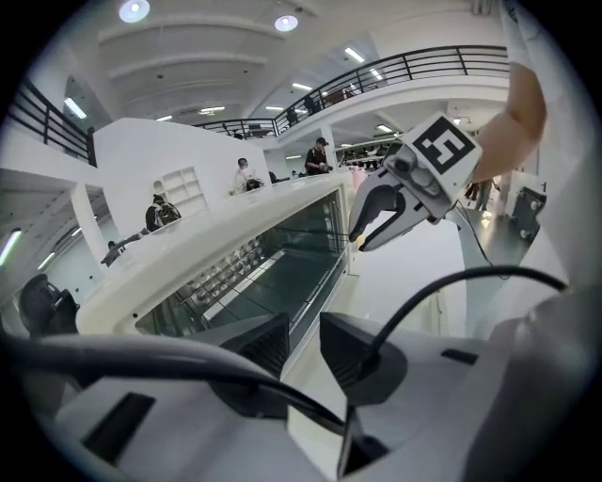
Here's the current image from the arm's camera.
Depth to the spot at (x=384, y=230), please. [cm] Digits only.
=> 17.0
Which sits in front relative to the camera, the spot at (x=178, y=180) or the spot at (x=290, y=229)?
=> spot at (x=290, y=229)
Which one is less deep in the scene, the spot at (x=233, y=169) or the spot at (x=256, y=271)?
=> spot at (x=256, y=271)
